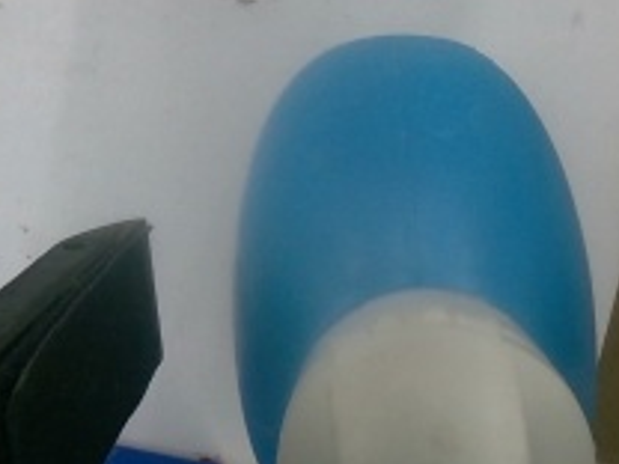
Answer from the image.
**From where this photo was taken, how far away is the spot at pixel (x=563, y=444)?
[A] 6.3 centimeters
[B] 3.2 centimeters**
A

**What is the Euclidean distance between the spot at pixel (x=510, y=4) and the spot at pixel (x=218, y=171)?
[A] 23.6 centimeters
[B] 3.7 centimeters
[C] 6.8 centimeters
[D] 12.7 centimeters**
D

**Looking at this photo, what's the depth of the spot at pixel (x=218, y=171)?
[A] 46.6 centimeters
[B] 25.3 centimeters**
B

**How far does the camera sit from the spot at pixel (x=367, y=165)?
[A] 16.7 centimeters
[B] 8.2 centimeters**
B

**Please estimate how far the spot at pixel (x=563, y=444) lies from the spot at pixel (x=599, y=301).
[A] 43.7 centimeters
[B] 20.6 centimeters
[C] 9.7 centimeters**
B

